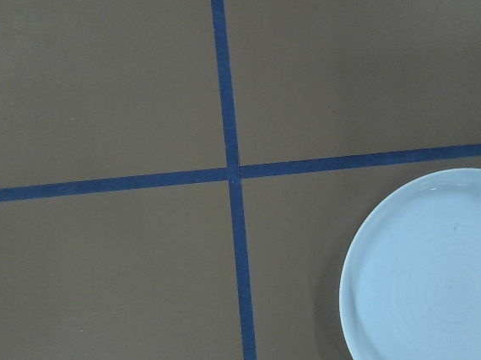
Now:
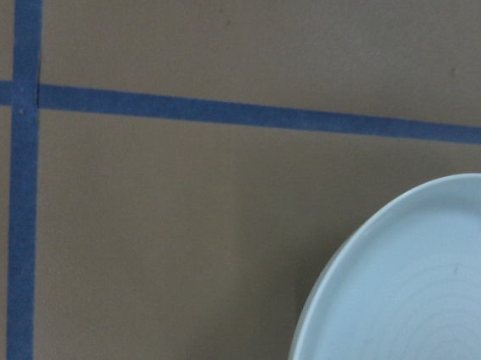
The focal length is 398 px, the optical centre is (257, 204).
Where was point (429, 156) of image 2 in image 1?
out of view
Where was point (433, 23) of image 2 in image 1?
out of view
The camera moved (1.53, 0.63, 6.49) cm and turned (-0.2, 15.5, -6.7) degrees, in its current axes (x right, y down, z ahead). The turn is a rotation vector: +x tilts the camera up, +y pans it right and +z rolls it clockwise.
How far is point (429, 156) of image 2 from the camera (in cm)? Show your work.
In image 1: out of view, so can't triangulate
Depth by eye ≈ 25.4 cm
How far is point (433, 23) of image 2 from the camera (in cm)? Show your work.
In image 1: out of view, so can't triangulate
Depth by eye ≈ 25.6 cm
